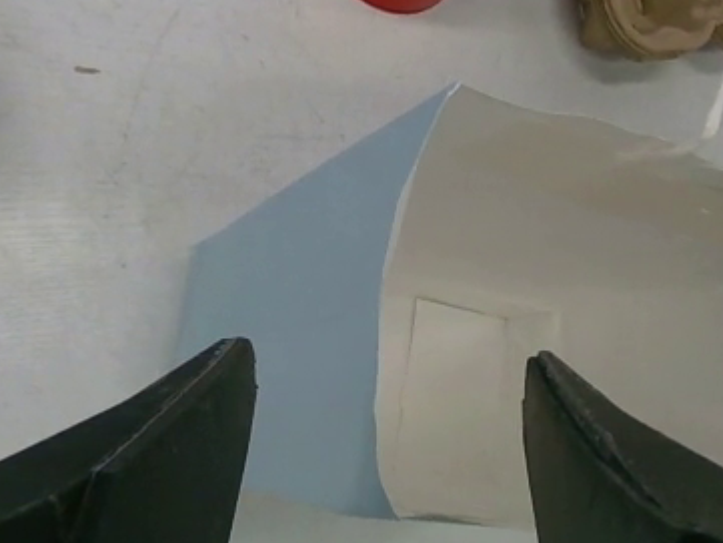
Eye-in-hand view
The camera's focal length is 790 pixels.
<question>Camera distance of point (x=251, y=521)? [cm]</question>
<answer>It's about 42.6 centimeters away.</answer>
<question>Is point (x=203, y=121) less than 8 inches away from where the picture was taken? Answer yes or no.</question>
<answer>no</answer>
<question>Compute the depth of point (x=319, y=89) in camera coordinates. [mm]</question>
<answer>475 millimeters from the camera.</answer>
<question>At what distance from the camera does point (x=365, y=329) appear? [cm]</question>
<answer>19.4 centimeters or so.</answer>
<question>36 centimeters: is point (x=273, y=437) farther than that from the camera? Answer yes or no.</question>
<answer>no</answer>
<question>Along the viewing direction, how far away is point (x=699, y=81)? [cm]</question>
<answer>Its depth is about 62.3 centimeters.</answer>
